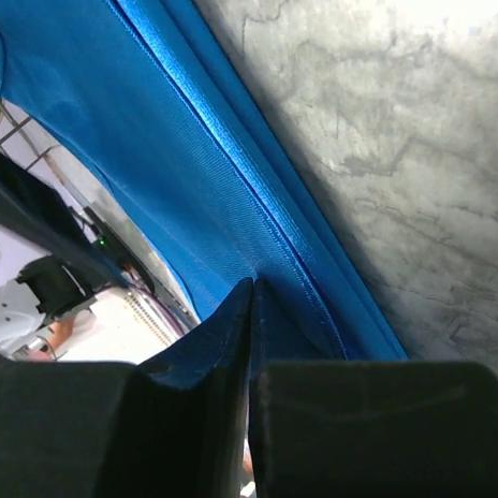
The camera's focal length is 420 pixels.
- Find the distance between the blue cloth at (118, 66) and the camera. In centimetres, please.
- 12.6 cm.
- Q: lateral offset of the blue cloth at (118, 66) from the end effector's fingertips. In centimetres, please.
- 4.0 cm left.
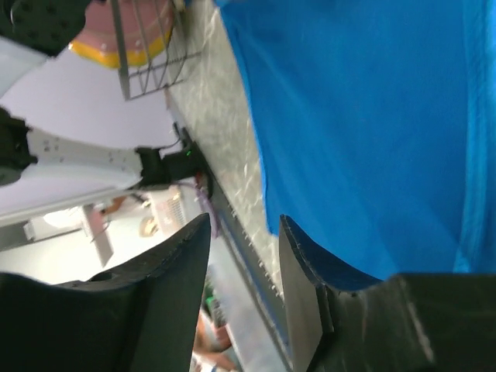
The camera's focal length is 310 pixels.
- Find the distance between the blue cloth at (369, 92) and the camera. In centimetres, please.
- 16.5 cm.
- Q: lateral offset of the blue cloth at (369, 92) from the end effector's fingertips. In centimetres, please.
- 6.7 cm right.
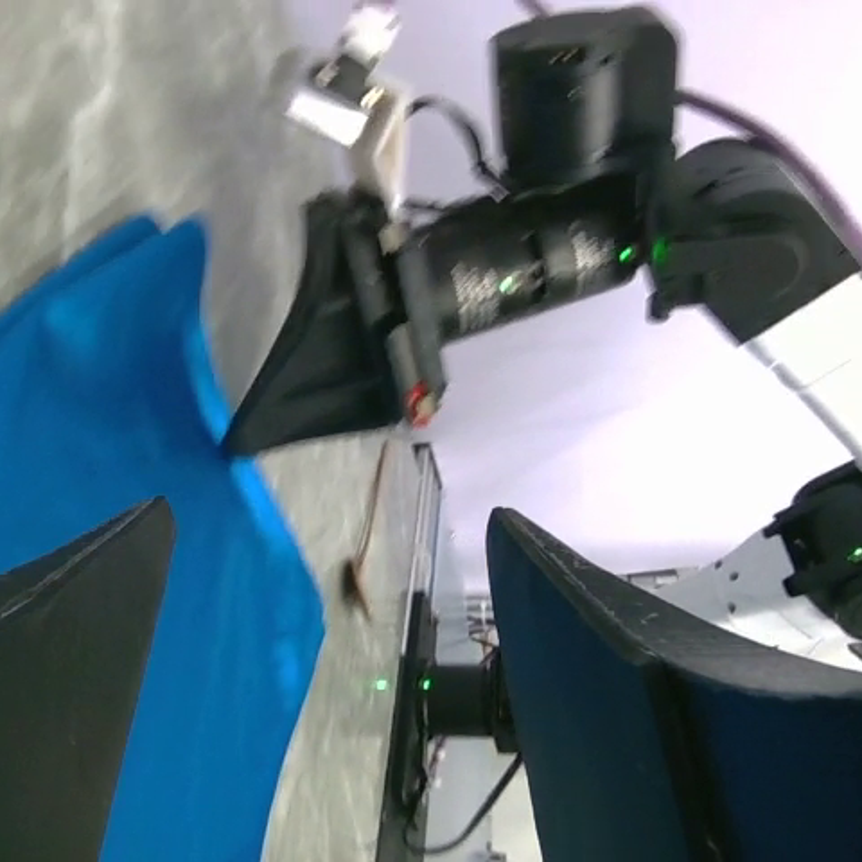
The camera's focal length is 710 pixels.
- Find the distance between the blue cloth at (81, 408) and the camera. In centimetres, please.
- 23.4 cm.
- Q: lateral offset of the blue cloth at (81, 408) from the end effector's fingertips. In centimetres, please.
- 8.5 cm left.
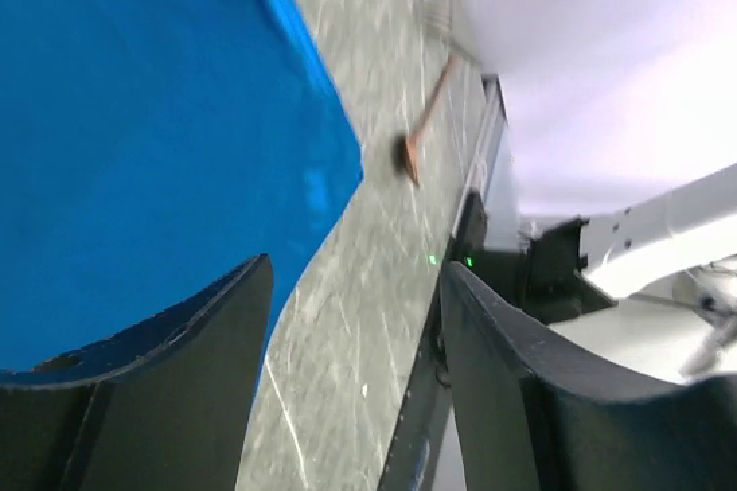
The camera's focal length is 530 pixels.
- Find the distance between the blue cloth at (151, 135) and the camera. In centimetres, please.
- 19.8 cm.
- Q: lateral offset of the blue cloth at (151, 135) from the end effector's fingertips. In centimetres, please.
- 7.9 cm left.
